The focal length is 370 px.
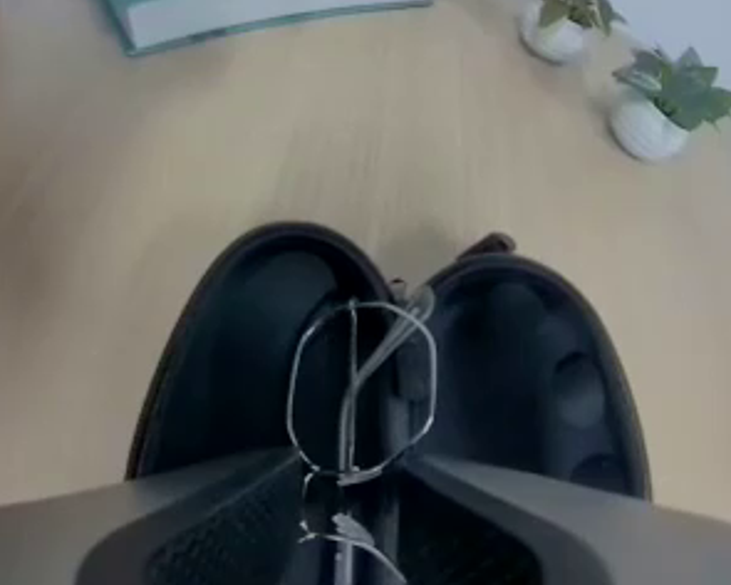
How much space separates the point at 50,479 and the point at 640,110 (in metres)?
0.380

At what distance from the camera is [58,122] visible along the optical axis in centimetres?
14.5

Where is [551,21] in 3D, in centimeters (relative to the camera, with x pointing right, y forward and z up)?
(15.2, 23.8, 21.4)

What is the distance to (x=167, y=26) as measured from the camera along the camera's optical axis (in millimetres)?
169

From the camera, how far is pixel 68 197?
13.3 cm

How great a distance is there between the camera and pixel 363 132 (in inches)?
7.37

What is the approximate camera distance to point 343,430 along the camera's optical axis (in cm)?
12.9

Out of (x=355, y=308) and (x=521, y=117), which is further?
(x=521, y=117)

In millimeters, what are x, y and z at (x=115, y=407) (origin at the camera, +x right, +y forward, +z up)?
(-86, 111, -41)

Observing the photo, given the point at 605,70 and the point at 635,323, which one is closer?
the point at 635,323

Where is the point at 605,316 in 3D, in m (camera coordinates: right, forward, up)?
(0.127, 0.179, -0.014)

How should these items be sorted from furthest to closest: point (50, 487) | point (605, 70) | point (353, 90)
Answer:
point (605, 70), point (353, 90), point (50, 487)

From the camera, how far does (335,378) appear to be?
0.409 feet

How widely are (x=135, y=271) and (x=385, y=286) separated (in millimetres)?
97

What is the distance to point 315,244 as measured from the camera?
124 millimetres

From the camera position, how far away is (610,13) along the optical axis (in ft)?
0.730

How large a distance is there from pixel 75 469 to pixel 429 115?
0.240 meters

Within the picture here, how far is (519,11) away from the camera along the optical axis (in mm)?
324

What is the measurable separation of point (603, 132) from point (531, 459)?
265mm

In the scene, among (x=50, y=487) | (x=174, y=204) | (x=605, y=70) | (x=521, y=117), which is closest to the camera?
(x=50, y=487)

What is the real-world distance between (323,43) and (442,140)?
10.7 centimetres

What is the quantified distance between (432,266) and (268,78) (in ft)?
0.465

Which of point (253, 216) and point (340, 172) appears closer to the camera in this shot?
point (253, 216)
